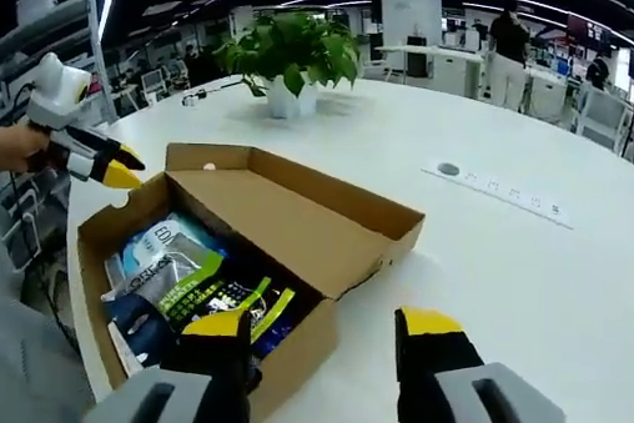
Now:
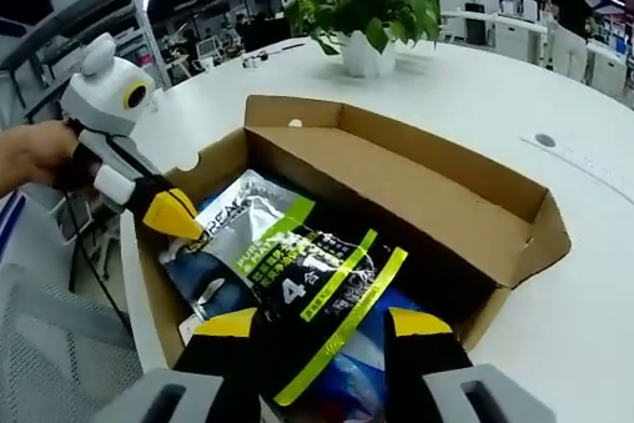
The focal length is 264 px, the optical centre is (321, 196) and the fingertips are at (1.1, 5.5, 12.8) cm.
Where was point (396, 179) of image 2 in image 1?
[279, 215]
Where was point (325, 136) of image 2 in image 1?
[233, 179]
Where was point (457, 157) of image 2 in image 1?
[345, 193]
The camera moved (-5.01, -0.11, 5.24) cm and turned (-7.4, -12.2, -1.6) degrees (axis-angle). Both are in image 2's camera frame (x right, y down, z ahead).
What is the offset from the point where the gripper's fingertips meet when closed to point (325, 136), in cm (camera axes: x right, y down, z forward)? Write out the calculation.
Match in image 1: (233, 179)
Lens distortion: too large to triangulate
Depth ≈ 31.4 cm
Right of the camera ≈ 0.5 cm
Down from the camera ≈ -7.3 cm
From the fingertips = (right, down, depth) - fingertips = (0.5, -7.3, 31.4) - (1.1, 5.5, 12.8) = (-0.6, -12.8, 18.6) cm
Is that point where the fingertips would close? no
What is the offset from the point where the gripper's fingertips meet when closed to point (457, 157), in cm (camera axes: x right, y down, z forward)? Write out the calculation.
Match in image 1: (345, 193)
Lens distortion: too large to triangulate
Depth ≈ 25.1 cm
Right of the camera ≈ 14.4 cm
Down from the camera ≈ -4.1 cm
From the fingertips = (right, down, depth) - fingertips = (14.4, -4.1, 25.1) - (1.1, 5.5, 12.8) = (13.3, -9.6, 12.3) cm
Is that point where the fingertips would close? no
